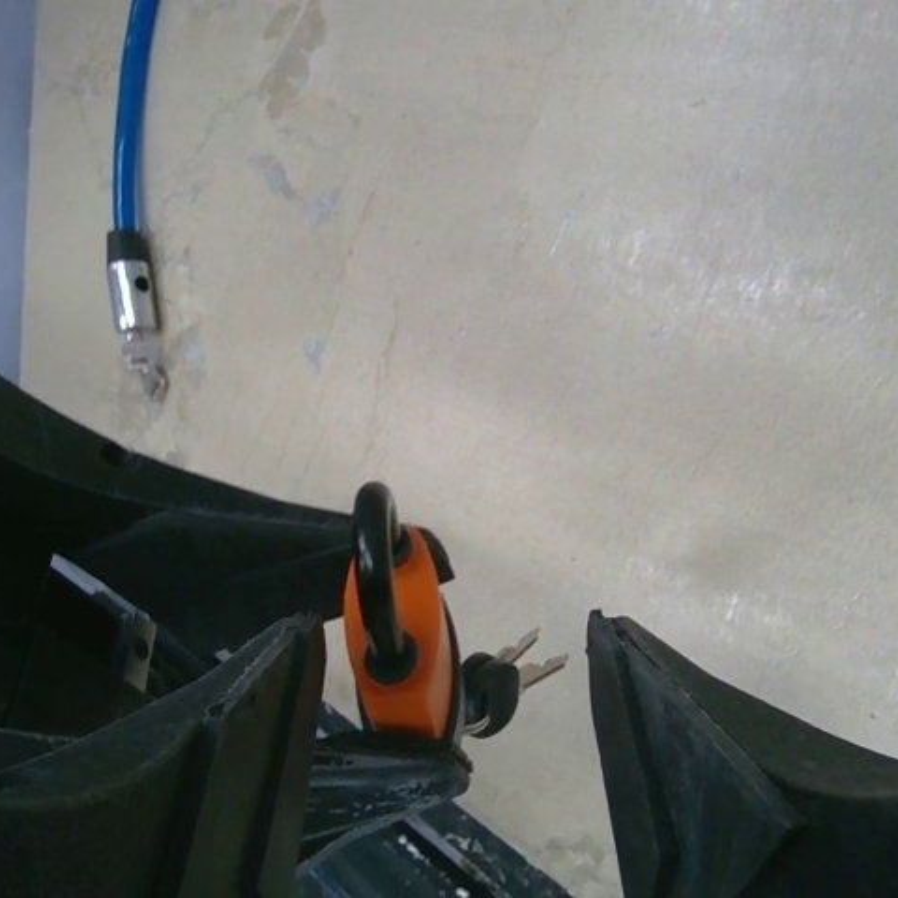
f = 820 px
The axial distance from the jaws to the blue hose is 15.2 in.
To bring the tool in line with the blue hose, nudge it left.
